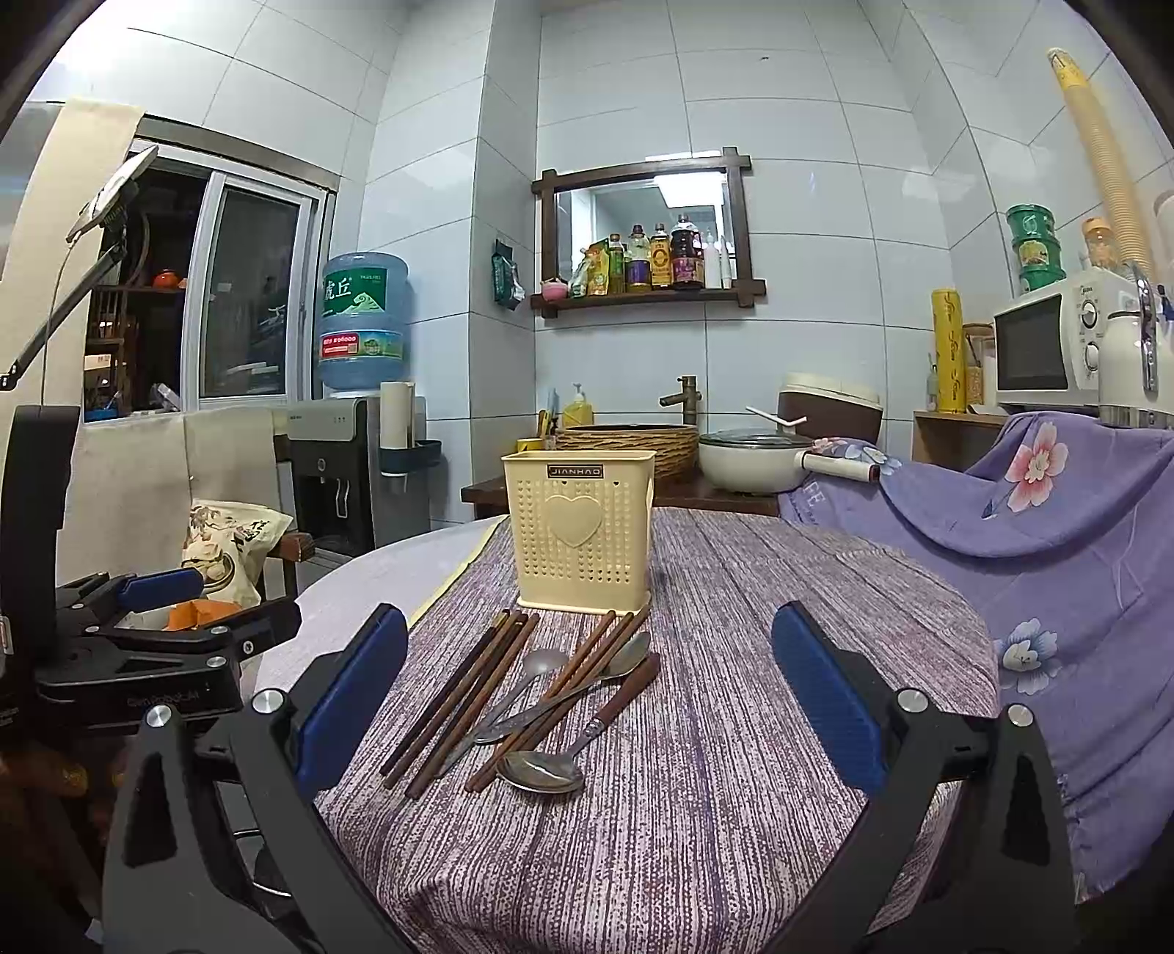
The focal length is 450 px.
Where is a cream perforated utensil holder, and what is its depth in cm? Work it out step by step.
Position in the image: (580, 508)
Endpoints: (512, 532), (649, 532)
Apparent span = 649 - 512 = 137 px
Real span ≈ 13.5 cm
Depth = focal length * real span / apparent span = 450 * 13.5 / 137 = 44.3 cm
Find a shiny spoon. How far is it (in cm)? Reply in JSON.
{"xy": [629, 657], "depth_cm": 34.7}
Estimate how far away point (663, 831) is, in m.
0.169
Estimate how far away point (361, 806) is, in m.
0.172
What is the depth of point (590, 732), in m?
0.253
